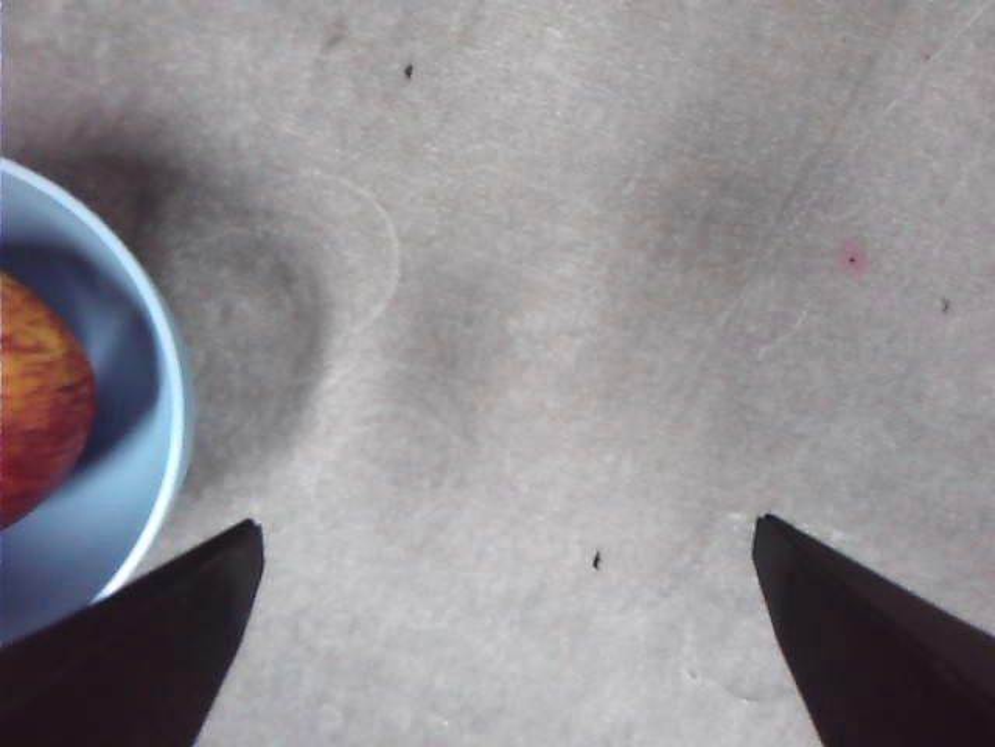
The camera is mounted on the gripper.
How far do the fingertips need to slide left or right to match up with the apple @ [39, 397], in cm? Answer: 10.8 centimetres to the left
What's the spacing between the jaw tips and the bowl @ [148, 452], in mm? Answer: 125 millimetres
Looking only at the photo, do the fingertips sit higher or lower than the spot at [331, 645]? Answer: higher
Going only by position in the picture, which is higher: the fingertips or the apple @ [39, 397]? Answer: the apple @ [39, 397]
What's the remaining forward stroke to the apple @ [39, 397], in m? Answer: 0.043 metres
